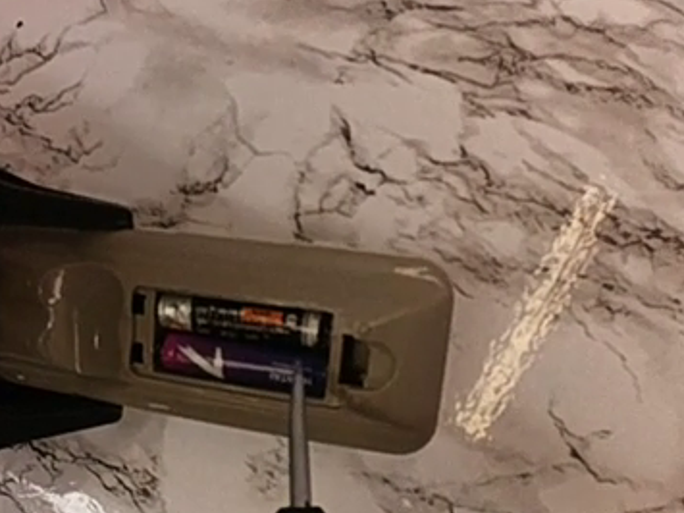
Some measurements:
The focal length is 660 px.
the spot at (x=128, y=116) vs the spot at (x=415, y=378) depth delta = 7.8 cm
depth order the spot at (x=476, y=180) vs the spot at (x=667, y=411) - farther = the spot at (x=476, y=180)
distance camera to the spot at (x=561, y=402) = 17.9 cm
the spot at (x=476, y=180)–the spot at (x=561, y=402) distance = 7.1 cm
